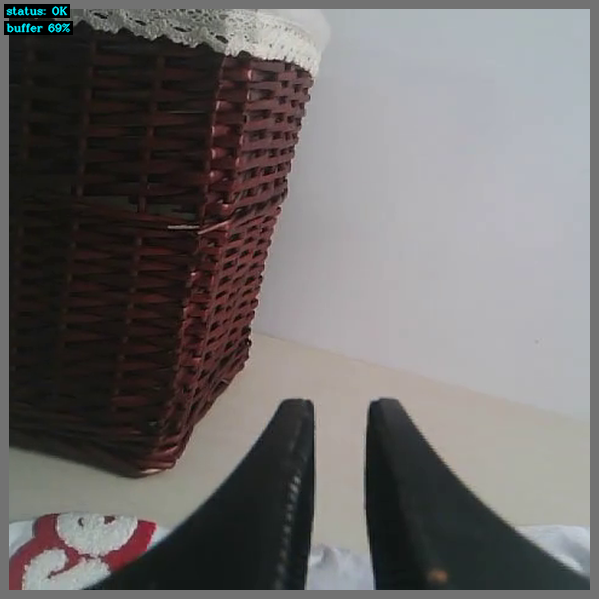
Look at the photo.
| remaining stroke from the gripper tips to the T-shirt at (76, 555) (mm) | 160 |
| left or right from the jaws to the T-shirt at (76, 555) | left |
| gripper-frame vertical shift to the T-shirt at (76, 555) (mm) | 191 down |
